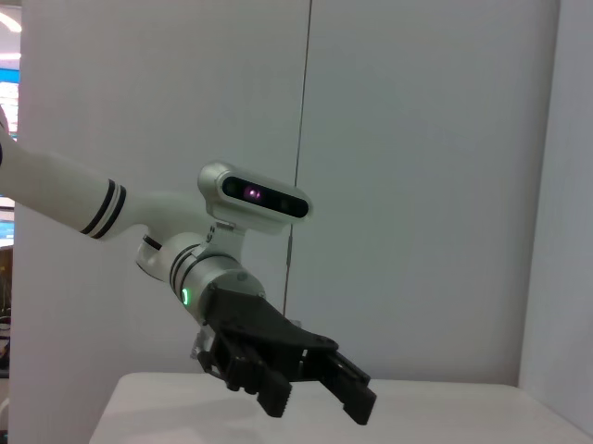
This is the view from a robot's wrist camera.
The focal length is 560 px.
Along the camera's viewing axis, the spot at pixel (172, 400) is 67.1 centimetres out.
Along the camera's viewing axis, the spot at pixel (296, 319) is 79.7 centimetres out.
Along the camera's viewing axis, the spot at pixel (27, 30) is 70.5 centimetres out.
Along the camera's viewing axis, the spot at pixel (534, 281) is 80.1 centimetres out.
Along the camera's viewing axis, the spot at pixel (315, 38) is 73.6 centimetres out.
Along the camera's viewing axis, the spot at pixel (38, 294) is 75.3 centimetres out.
